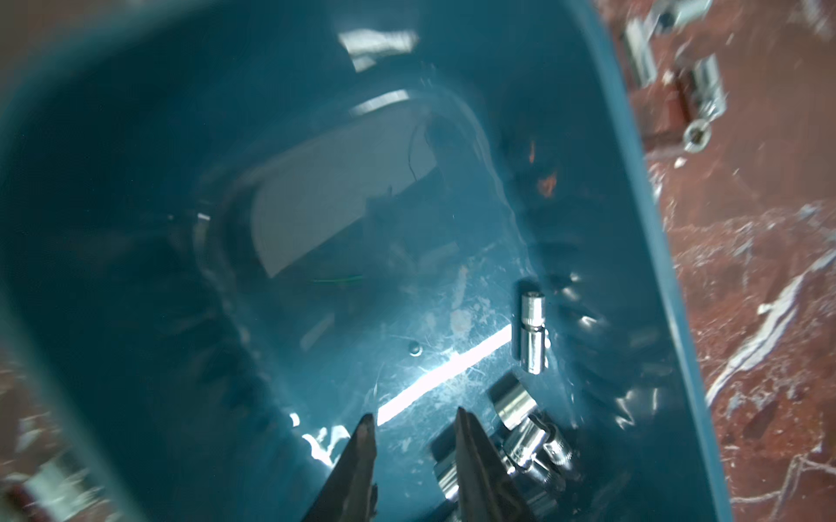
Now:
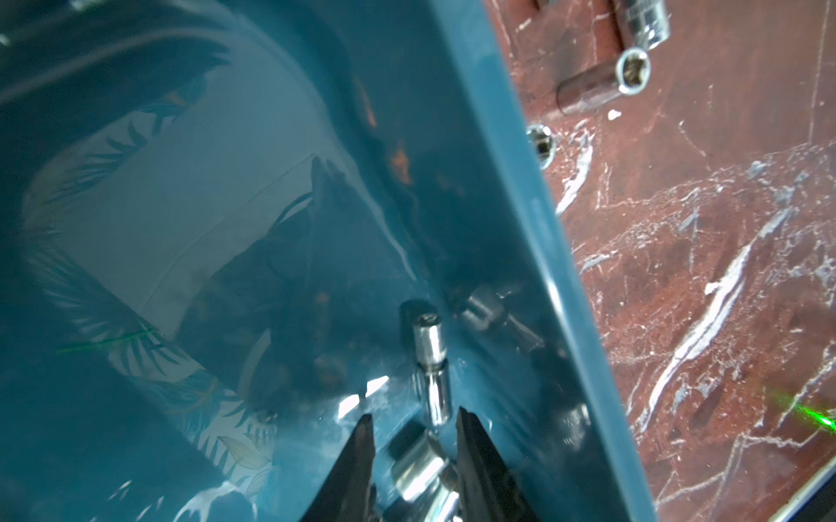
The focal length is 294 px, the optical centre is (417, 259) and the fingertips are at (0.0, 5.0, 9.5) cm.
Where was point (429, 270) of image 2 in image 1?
[541, 261]
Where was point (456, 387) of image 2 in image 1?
[548, 350]
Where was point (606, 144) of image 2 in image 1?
[672, 183]
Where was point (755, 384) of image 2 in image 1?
[811, 407]
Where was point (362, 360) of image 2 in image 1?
[482, 319]
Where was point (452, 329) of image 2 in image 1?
[552, 304]
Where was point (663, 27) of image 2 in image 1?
[721, 103]
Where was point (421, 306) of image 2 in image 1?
[527, 286]
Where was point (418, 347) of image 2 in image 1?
[524, 313]
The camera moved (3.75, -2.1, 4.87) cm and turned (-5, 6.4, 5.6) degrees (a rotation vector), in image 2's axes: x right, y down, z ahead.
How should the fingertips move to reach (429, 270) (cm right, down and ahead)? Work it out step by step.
Same point in image 1: (541, 261)
Lens distortion: small
Corrected for the turn = (541, 261) rotated by (5, -6.4, -5.6) degrees = (503, 226)
Disparity in x = 503 − 429 = 74 px
Pixels from centre = 503 − 417 = 86 px
Depth = (focal length × move right − pixels from centre × move ahead) / disparity = (294 × 3.75 − 86 × 4.87) / 74 = (1102.5 − 418.82) / 74 = 683.68 / 74 = 9.2 cm
Right of the camera = (x − centre x) × depth / focal length = (429 − 417) × 9.2 / 294 = 0.4 cm
Down from the camera = (y − centre y) × depth / focal length = (270 − 259) × 9.2 / 294 = 0.3 cm
Offset = (right, down, depth) − fingertips = (0.4, 0.3, 9.2) − (0.0, 5.0, 9.5) = (0.4, -4.7, -0.3) cm
Between the fingers? no
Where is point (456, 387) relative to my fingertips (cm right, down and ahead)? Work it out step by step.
Same point in image 1: (548, 350)
Lens distortion: small
Corrected for the turn = (548, 350) rotated by (5, -6.4, -5.6) degrees = (515, 309)
Disparity in y = 309 − 387 = -78 px
Pixels from centre = 309 − 259 = 50 px
Depth = (focal length × move down − pixels from centre × move ahead) / disparity = (294 × (-2.1) − 50 × 4.87) / (-78) = (-617.4 − 243.5) / (-78) = -860.9 / (-78) = 11.0 cm
Right of the camera ≈ 1.5 cm
Down from the camera ≈ 4.5 cm
Offset = (right, down, depth) − fingertips = (1.5, 4.5, 11.0) − (0.0, 5.0, 9.5) = (1.5, -0.5, 1.5) cm
Between the fingers? no
